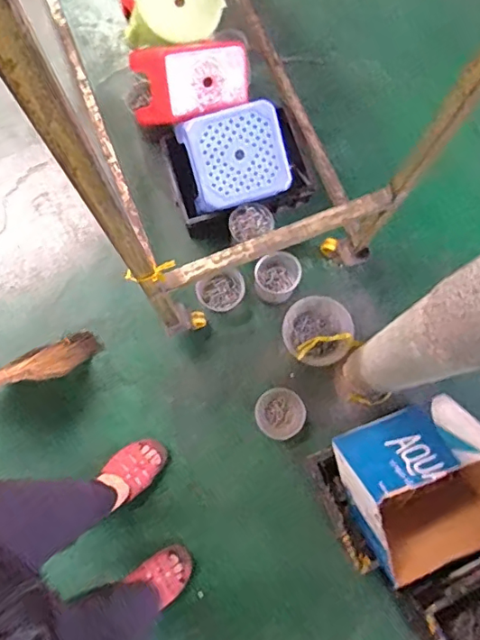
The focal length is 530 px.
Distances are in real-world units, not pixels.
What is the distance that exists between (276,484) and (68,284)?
2.376ft

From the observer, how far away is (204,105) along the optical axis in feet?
4.172

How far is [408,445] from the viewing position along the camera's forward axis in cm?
106.9

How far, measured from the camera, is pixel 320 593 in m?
1.286

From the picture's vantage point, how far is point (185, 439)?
1.310 meters

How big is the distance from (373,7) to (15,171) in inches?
47.68

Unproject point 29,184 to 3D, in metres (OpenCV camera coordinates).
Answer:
(-0.579, -0.373, 1.424)

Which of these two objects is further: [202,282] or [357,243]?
[202,282]

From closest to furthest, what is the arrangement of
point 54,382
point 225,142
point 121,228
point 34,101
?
point 34,101 → point 121,228 → point 225,142 → point 54,382

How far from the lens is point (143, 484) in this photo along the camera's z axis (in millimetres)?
1263

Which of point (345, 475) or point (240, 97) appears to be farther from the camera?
point (240, 97)

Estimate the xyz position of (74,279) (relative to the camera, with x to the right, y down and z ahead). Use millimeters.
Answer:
(-434, -106, 1376)

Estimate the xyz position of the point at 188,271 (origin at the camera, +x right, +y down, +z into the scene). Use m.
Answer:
(-0.093, -0.086, 0.941)

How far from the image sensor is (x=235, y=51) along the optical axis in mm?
1247

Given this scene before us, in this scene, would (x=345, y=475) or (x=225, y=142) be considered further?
(x=225, y=142)

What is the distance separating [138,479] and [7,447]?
33.2 centimetres

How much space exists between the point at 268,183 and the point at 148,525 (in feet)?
2.808

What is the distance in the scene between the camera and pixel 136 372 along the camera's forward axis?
4.426 ft

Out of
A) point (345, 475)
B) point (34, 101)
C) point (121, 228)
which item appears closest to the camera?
point (34, 101)

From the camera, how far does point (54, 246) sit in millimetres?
1395

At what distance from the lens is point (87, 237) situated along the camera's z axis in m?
1.394

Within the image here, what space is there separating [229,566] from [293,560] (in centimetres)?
15.2

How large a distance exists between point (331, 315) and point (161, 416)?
485 mm
